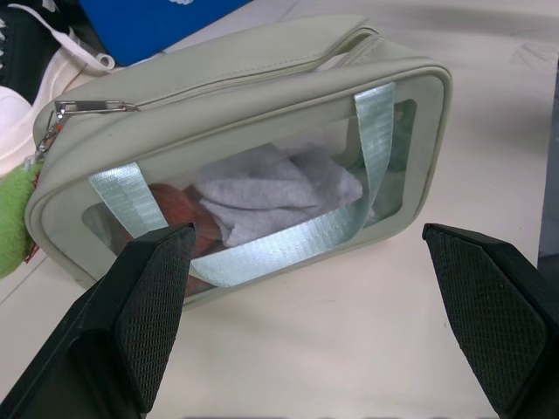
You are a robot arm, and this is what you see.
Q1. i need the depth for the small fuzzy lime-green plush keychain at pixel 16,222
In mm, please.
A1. Close to 170 mm.

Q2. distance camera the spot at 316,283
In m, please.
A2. Looks like 0.268 m.

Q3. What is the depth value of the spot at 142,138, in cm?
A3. About 15.8 cm.

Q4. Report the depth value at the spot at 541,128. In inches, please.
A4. Roughly 14.0 in.

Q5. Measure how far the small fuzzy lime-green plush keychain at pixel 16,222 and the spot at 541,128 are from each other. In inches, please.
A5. Estimated: 18.0 in.

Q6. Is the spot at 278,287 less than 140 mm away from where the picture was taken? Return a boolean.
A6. false

